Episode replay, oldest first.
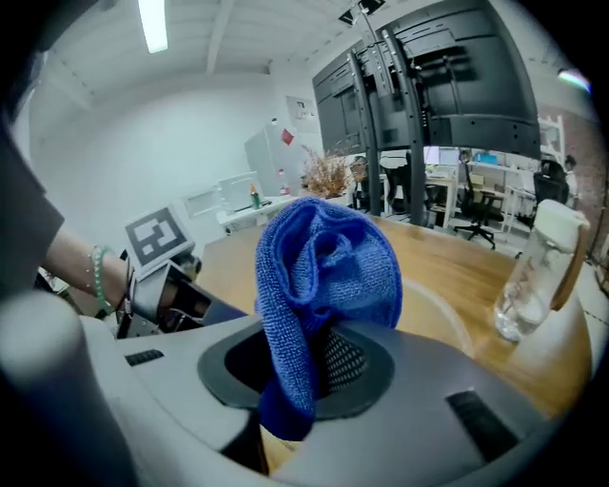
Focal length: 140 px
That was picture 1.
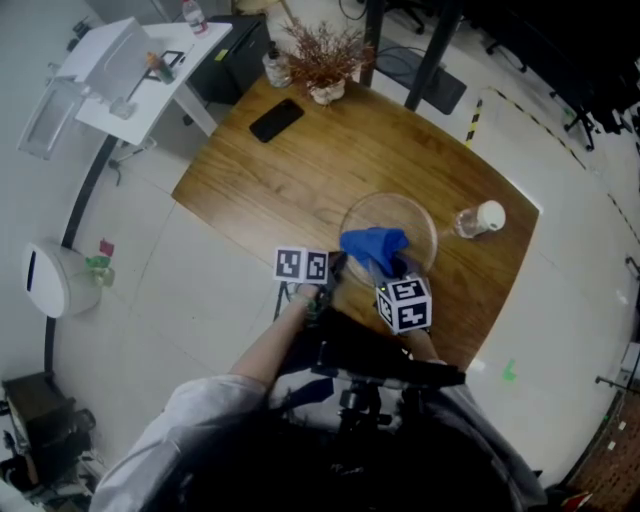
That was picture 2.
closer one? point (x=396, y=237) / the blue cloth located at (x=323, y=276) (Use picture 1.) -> The blue cloth located at (x=323, y=276).
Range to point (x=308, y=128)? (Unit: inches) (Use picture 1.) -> About 73.0 inches.
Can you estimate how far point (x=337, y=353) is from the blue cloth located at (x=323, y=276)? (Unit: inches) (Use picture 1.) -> About 1.9 inches.
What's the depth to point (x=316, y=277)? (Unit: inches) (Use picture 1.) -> About 3.2 inches.
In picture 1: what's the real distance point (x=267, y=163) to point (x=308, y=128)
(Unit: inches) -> About 42.3 inches.
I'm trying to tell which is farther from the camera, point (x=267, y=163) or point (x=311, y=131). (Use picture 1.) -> Point (x=311, y=131).
